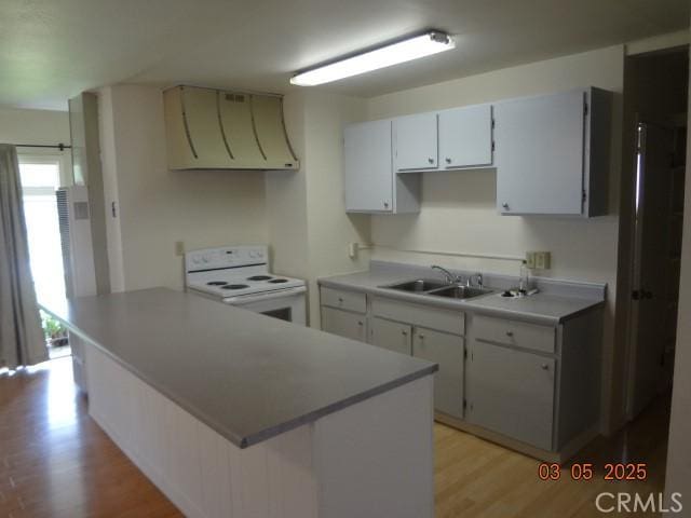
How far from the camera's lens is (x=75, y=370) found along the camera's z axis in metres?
4.33

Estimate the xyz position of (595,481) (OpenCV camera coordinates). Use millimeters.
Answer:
(1331, 1187, 2740)

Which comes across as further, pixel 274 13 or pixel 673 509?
pixel 274 13

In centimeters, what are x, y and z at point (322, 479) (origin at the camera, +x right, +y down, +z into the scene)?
(-7, 70, 164)

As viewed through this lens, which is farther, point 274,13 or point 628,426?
point 628,426

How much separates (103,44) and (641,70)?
3.09m

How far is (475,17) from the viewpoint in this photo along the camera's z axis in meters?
2.41

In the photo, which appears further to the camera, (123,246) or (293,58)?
(123,246)

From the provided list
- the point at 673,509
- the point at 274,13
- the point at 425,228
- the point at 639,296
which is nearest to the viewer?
the point at 673,509

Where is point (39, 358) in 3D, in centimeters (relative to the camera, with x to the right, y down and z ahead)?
(-290, 95, 488)

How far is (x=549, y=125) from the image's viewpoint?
9.68 feet

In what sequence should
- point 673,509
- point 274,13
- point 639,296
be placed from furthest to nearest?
point 639,296
point 274,13
point 673,509

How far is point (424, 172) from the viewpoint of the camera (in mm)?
3814

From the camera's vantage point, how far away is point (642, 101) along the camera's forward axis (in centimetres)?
317

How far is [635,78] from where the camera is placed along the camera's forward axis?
3061mm

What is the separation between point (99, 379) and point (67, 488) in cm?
77

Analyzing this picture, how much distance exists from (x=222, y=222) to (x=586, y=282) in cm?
281

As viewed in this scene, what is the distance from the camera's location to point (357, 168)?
411 cm

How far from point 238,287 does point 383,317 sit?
1.12 meters

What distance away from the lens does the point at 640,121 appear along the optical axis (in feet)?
10.3

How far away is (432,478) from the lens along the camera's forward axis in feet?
6.53

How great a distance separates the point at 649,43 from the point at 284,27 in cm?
198

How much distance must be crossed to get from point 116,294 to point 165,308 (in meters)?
0.69
